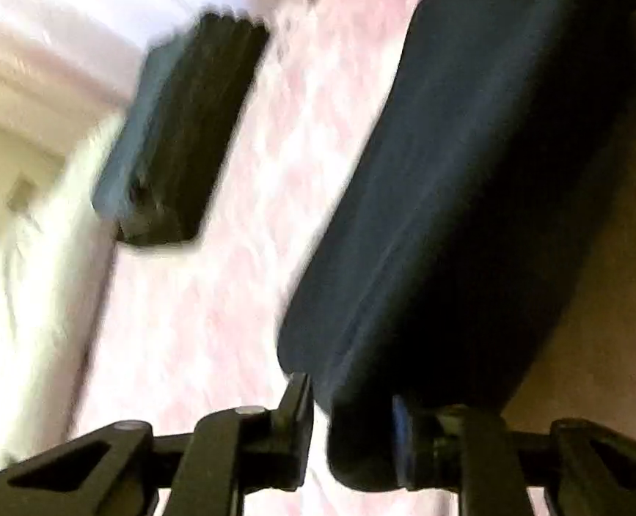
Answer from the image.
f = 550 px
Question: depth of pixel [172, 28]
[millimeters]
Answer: 1470 millimeters

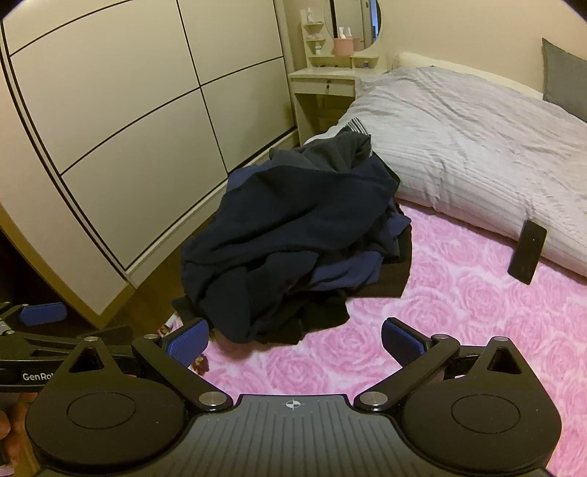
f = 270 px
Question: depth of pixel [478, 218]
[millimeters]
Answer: 600 millimeters

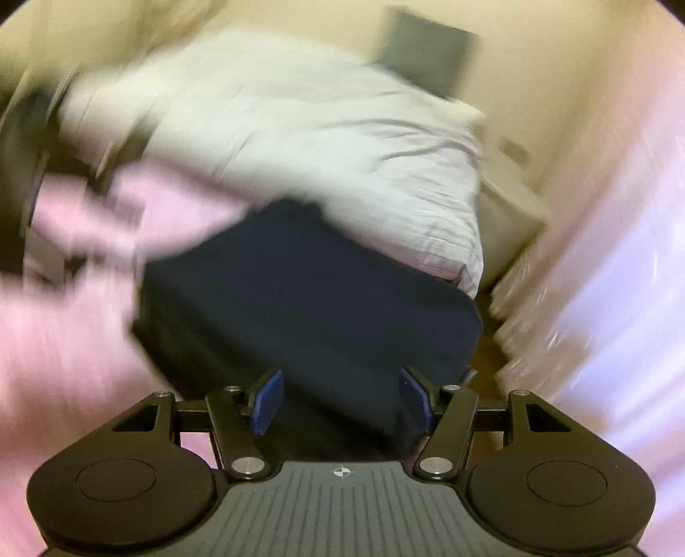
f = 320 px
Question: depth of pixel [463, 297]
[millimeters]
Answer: 339 millimeters

